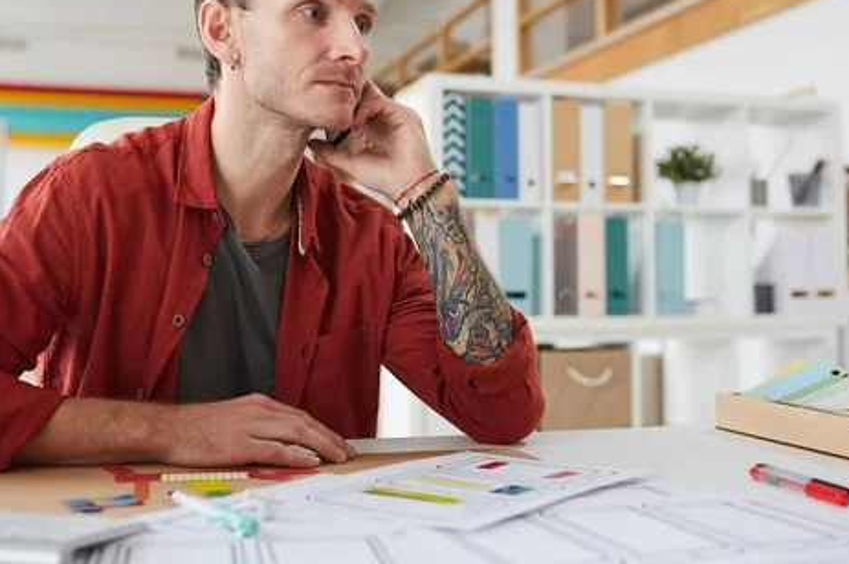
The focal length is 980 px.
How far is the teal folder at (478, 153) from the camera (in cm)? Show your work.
Edge pixels: (478, 96), (478, 198)
Actual span ≈ 32.1 cm
Span in the image = 198 - 96 = 102 px
Depth = focal length * actual span / span in the image = 980 * 32.1 / 102 = 308.4 cm
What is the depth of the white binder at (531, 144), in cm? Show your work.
Edge pixels: (530, 99), (530, 202)
Actual span ≈ 33.2 cm
Span in the image = 202 - 99 = 103 px
Depth = focal length * actual span / span in the image = 980 * 33.2 / 103 = 315.9 cm
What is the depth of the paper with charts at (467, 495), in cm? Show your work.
Edge pixels: (301, 482), (626, 482)
Actual span ≈ 29.9 cm
Span in the image = 626 - 301 = 325 px
Depth = focal length * actual span / span in the image = 980 * 29.9 / 325 = 90.2 cm
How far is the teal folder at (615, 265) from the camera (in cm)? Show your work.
Edge pixels: (615, 216), (618, 315)
Actual span ≈ 32.6 cm
Span in the image = sqrt((618 - 615)^2 + (315 - 216)^2) = 99 px
Depth = focal length * actual span / span in the image = 980 * 32.6 / 99 = 322.7 cm
